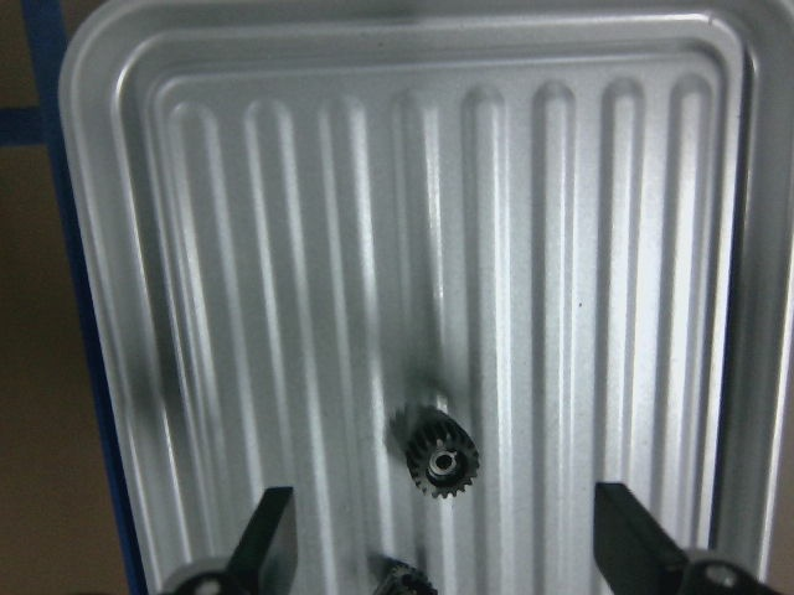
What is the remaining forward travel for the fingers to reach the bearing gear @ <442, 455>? 0.7in
